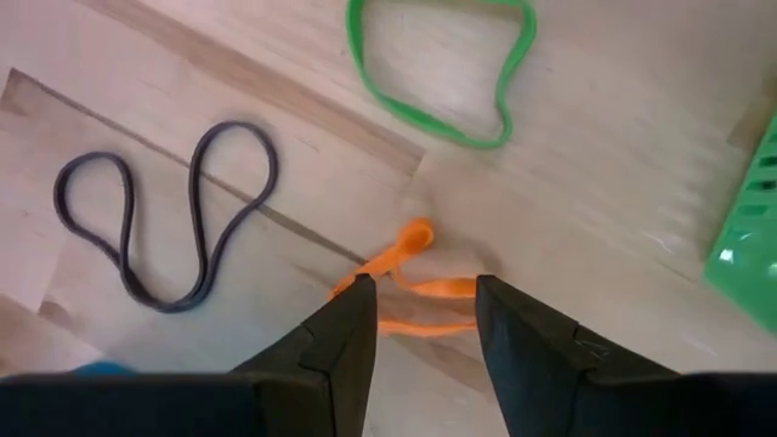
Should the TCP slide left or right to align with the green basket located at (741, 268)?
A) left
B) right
B)
